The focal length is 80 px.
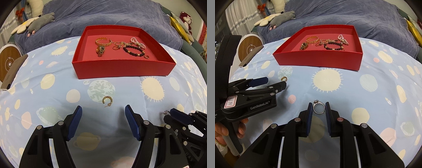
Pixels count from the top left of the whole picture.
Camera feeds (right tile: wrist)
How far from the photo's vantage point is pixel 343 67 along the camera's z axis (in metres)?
0.176

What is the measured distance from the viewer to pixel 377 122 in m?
0.101

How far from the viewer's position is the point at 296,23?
0.691 metres

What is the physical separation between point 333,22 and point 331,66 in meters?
0.669

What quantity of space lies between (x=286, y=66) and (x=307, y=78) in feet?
0.297

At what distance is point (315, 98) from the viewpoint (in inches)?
5.97

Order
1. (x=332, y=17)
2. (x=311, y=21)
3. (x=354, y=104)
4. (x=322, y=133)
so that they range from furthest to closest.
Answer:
(x=311, y=21)
(x=332, y=17)
(x=354, y=104)
(x=322, y=133)

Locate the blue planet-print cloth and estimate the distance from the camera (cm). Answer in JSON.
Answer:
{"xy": [370, 90], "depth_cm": 14.0}

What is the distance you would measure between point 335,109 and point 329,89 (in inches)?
1.67

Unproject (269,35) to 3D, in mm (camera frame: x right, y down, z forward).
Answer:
(-715, -702, 837)

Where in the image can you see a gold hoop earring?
[283, 78]

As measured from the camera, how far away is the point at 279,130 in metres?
0.064

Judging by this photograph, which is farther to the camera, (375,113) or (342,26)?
(342,26)

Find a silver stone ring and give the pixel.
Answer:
(319, 107)

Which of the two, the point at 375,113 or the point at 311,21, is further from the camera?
the point at 311,21

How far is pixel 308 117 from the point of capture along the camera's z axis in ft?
0.281

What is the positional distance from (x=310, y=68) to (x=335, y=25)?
25.3 cm

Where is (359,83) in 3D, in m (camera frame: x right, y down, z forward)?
(0.087, -0.001, 0.155)

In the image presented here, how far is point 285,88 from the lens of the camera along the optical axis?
157 mm

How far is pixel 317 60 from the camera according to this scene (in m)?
0.182

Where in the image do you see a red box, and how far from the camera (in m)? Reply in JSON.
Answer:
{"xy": [318, 60], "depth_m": 0.181}
